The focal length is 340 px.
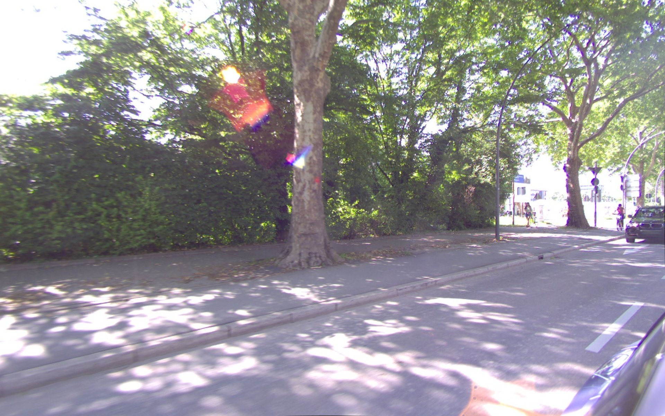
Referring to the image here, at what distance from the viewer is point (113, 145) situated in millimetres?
8864

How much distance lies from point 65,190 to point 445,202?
1635 centimetres

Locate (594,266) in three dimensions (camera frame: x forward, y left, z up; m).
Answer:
(9.09, -7.06, -1.58)

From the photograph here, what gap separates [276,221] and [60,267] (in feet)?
19.3

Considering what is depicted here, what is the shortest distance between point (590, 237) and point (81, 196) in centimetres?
2050

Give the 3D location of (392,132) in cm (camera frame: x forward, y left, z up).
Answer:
(1585, -299, 317)

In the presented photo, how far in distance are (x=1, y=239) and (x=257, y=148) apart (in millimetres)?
6846

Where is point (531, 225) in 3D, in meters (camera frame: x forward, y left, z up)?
(23.70, -14.03, -1.45)

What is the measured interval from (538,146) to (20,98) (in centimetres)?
3323

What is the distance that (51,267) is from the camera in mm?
7592

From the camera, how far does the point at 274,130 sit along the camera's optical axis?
981 cm

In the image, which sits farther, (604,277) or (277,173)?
(277,173)

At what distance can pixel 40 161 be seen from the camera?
767cm

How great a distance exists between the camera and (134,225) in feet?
28.5

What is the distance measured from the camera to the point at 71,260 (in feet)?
25.9

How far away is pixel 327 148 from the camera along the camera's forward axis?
13794mm

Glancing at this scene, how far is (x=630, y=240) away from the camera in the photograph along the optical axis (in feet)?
55.1

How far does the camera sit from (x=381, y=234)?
15.7m

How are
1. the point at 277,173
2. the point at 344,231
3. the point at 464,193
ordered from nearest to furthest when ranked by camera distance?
1. the point at 277,173
2. the point at 344,231
3. the point at 464,193

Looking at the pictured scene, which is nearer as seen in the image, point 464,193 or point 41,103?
point 41,103

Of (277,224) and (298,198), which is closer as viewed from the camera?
(298,198)

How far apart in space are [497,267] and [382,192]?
8.46m

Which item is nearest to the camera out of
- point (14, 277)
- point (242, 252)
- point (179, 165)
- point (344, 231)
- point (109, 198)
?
point (14, 277)
